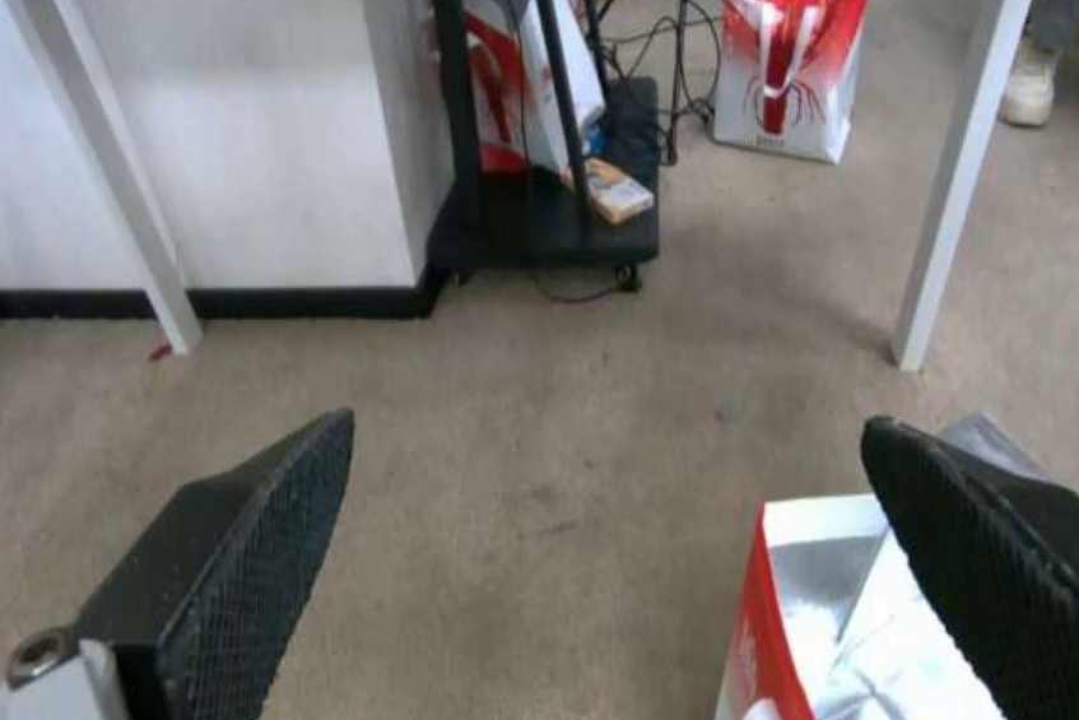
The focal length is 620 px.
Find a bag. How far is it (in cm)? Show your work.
Pixel: (794, 7)
Endpoints: (724, 41), (858, 61)
Size in pixels = √((858 - 724)² + (61 - 41)²) = 135 px
Physical size ≈ 27.5 cm
Depth = focal length × physical size / size in pixels = 620 × 27.5 / 135 = 126.3 cm
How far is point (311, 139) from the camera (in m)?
0.962
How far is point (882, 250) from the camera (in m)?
1.134
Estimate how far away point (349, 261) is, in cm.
106.6
